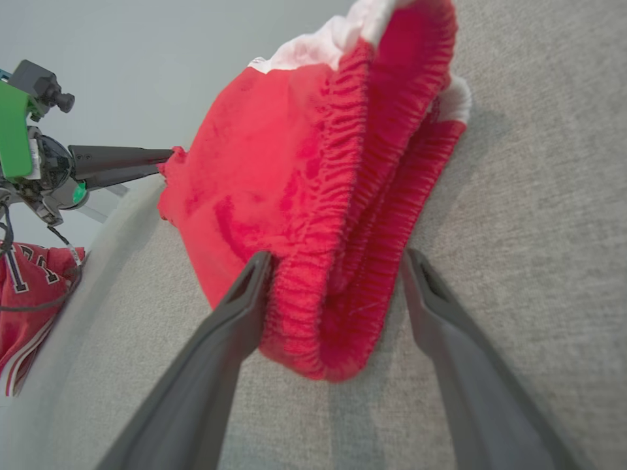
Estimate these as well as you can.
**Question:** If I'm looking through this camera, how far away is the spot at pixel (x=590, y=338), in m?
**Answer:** Roughly 0.064m

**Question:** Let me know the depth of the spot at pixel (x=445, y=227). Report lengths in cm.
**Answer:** Roughly 9.7cm

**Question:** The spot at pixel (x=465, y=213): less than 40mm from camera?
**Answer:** No

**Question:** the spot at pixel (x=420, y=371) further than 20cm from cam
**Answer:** No

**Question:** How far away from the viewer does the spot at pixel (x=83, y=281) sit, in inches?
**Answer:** Roughly 14.8in

